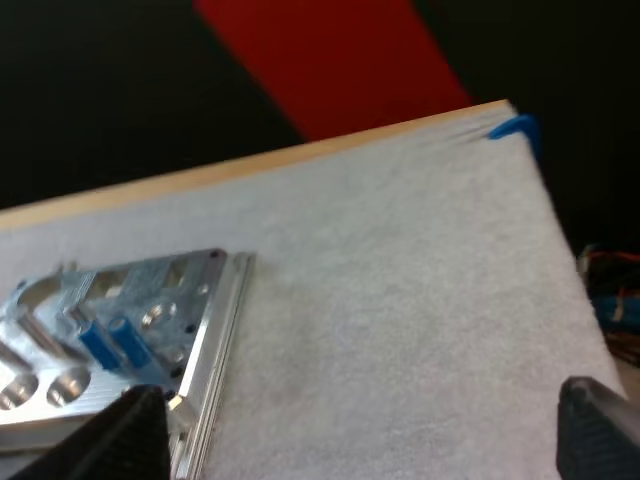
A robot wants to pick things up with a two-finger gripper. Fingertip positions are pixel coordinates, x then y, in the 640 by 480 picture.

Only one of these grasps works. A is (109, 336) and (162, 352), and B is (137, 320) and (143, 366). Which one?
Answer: B

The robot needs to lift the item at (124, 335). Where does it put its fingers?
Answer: [[130, 366], [137, 326]]

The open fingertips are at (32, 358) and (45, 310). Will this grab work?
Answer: Yes

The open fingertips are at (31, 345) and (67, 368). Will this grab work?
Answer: No

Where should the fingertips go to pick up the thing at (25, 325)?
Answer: [[33, 349], [44, 318]]

